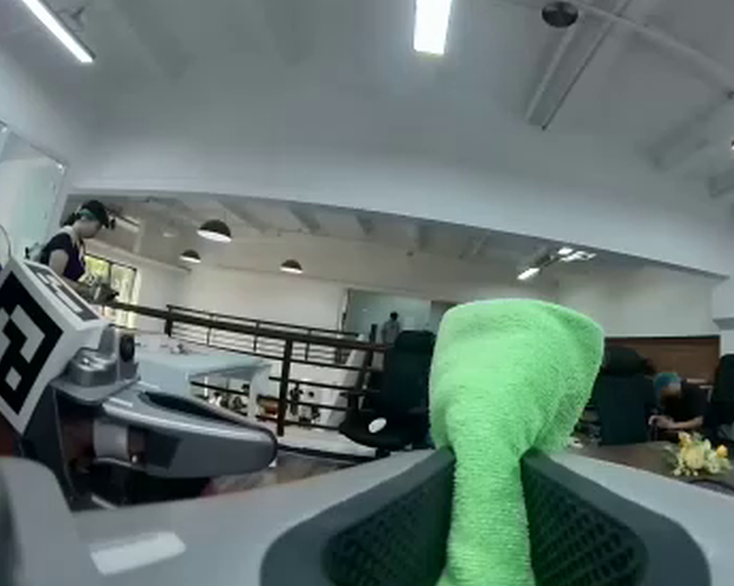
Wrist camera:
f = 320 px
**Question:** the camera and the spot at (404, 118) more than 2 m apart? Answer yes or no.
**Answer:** yes

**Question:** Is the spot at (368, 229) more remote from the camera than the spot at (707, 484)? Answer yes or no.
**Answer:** yes

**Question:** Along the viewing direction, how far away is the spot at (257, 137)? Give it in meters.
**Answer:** The camera is 3.10 m from the spot at (257, 137).

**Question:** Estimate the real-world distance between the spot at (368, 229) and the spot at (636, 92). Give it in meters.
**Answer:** 4.01 m or so.

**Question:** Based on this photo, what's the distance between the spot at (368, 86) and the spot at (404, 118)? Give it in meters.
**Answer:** 0.54 m

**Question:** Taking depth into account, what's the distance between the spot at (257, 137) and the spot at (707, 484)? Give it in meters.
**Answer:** About 3.79 m.

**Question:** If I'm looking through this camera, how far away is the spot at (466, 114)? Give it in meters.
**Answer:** 2.79 m from the camera.

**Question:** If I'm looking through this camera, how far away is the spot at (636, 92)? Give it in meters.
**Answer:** Close to 1.85 m.

